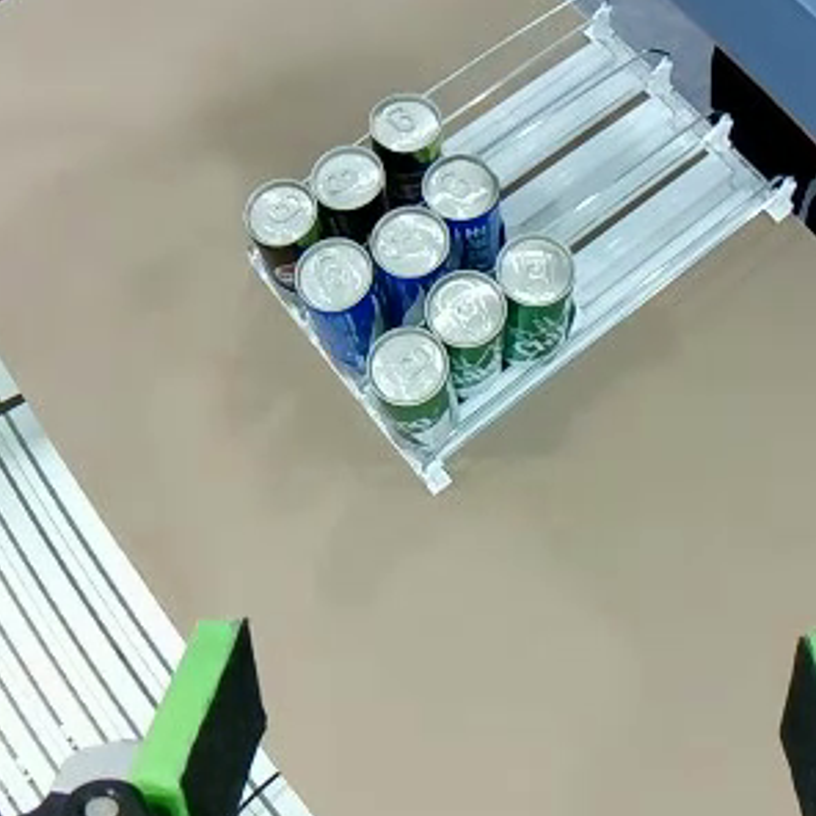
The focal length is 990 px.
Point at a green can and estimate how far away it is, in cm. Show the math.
Location: (467, 307)
Endpoints: (443, 342), (506, 315)
Span in the image = sqrt((506 - 443)**2 + (342 - 315)**2) = 69 px
Real span ~ 4.4 cm
Distance from the camera = focal length * real span / span in the image = 990 * 4.4 / 69 = 63.1 cm
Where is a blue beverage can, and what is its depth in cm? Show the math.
Location: (412, 246)
Endpoints: (376, 267), (445, 267)
Span in the image = 445 - 376 = 69 px
Real span ~ 4.5 cm
Distance from the camera = focal length * real span / span in the image = 990 * 4.5 / 69 = 64.6 cm
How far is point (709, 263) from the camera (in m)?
0.79
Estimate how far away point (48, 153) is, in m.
0.83
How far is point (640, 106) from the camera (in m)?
0.83
